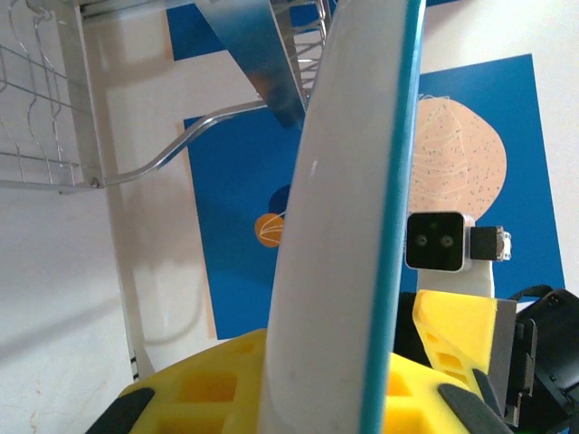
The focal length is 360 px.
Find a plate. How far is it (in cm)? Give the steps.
Pixel: (344, 226)
Edge pixels: (287, 210), (405, 224)
Size in the image = sqrt((405 - 287)^2 + (224 - 210)^2) = 119 px
Actual size ≈ 2.0 cm
Depth = focal length * actual size / size in the image = 360 * 2.0 / 119 = 6.1 cm
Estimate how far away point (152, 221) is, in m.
0.67
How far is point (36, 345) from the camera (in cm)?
42.3
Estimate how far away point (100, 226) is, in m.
0.57
